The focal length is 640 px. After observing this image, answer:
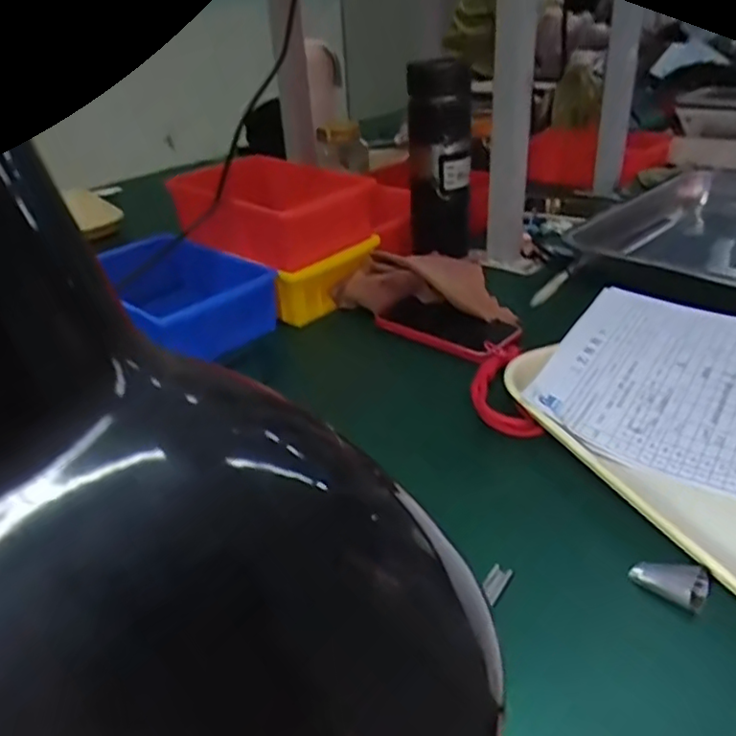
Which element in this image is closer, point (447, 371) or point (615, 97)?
point (447, 371)

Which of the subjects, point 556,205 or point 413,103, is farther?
point 556,205

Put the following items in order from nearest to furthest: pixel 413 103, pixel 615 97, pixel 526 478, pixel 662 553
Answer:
1. pixel 662 553
2. pixel 526 478
3. pixel 413 103
4. pixel 615 97

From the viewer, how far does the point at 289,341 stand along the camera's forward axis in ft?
2.015

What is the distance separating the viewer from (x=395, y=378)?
55.6 centimetres

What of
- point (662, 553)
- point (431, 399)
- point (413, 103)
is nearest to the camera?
point (662, 553)

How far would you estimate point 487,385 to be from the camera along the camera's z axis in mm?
503

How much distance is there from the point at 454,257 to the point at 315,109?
0.461 meters

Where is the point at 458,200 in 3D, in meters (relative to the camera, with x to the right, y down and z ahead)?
(0.093, -0.172, 0.655)

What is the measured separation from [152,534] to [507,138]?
650 millimetres

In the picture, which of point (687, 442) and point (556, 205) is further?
point (556, 205)

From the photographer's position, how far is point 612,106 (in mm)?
850

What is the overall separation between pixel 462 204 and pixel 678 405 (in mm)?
305

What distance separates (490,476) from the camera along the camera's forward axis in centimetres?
48.9

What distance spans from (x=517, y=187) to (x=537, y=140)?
488 mm

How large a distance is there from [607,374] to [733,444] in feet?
0.333

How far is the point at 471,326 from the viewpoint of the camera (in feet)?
2.025

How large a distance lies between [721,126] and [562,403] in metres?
0.781

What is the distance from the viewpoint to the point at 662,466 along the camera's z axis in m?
0.416

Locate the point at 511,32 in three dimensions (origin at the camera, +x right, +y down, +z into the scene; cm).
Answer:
(13.9, -32.6, 61.9)

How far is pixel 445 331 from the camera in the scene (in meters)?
0.644

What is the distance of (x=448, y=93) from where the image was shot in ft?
2.014

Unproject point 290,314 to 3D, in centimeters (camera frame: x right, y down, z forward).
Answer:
(-7.7, -5.3, 63.7)
